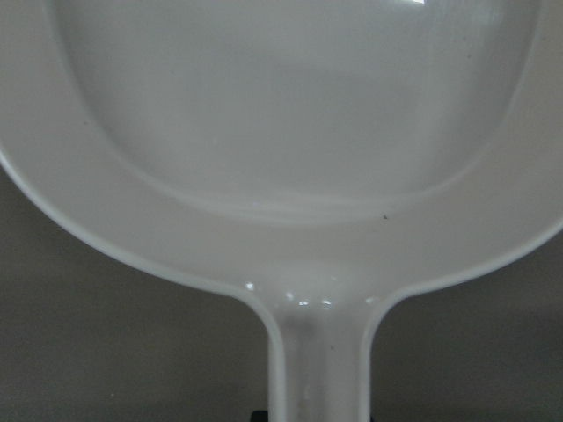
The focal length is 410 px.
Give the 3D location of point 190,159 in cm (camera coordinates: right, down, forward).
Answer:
(-3.9, -2.3, 17.3)

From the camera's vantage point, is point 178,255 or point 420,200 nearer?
point 178,255

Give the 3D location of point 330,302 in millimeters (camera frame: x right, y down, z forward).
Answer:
(17, 31, 141)

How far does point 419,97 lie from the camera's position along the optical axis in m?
0.18

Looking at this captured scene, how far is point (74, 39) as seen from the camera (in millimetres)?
161

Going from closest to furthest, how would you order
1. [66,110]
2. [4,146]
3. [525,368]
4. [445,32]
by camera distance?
[4,146] → [66,110] → [445,32] → [525,368]

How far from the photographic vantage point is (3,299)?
183 millimetres

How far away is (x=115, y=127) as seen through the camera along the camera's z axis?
16.8 cm

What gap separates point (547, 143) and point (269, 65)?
0.378 ft

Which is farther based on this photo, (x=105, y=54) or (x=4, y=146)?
(x=105, y=54)

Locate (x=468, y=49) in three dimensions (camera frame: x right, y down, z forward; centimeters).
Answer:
(8.1, -7.1, 17.8)

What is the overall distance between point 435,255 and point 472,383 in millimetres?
105

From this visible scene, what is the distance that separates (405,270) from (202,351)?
106 mm

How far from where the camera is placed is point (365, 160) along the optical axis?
0.18 metres

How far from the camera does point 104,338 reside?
19.0 centimetres

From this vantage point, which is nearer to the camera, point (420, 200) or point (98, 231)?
point (98, 231)

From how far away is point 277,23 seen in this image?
6.65 inches

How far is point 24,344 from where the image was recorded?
0.19 metres

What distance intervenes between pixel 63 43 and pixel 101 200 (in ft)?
0.22

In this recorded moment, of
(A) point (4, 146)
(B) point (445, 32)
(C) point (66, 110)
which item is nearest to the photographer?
(A) point (4, 146)

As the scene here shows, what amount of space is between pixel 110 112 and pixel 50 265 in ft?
0.24

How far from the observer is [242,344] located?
0.20m

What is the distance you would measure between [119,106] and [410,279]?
0.13 m
